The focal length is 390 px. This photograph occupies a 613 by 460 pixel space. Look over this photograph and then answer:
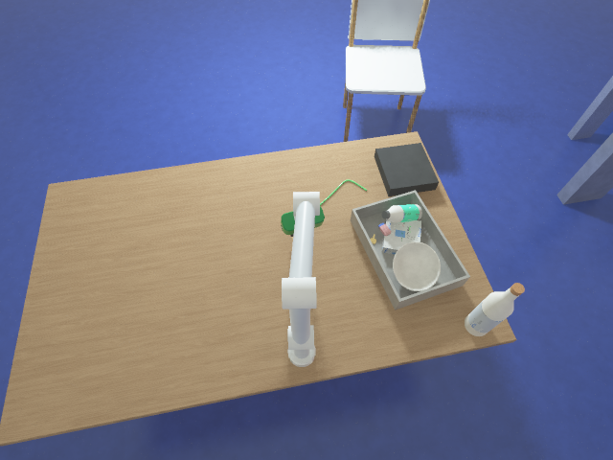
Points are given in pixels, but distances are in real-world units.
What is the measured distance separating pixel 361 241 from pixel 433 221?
26.5 cm

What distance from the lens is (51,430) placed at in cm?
111.1

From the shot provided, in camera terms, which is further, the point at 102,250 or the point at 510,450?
the point at 510,450

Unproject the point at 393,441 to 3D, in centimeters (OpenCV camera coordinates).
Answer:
(36.6, 89.2, 164.3)

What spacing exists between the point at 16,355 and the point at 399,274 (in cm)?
126.2

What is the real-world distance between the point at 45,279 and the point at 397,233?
1.25 m

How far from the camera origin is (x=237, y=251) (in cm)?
141.7

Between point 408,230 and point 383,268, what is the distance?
0.21 m

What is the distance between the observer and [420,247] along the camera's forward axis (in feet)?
4.43

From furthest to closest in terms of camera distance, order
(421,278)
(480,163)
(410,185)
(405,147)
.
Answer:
(480,163)
(405,147)
(410,185)
(421,278)

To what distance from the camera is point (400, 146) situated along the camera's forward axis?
162.3 centimetres

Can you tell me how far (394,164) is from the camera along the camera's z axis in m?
1.57

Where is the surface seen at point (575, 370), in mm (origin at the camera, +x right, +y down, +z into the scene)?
(1238, 647, 1793)

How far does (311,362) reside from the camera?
1203 mm

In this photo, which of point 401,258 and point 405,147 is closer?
point 401,258

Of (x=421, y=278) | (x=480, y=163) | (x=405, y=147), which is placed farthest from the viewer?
(x=480, y=163)

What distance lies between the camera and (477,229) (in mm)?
2198

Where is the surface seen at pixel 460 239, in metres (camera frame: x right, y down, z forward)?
(0.570, 0.034, 1.442)

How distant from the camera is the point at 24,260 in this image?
6.895 feet

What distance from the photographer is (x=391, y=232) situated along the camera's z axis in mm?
1413

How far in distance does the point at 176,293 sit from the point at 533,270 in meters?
1.80

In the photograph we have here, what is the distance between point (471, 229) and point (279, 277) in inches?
52.62
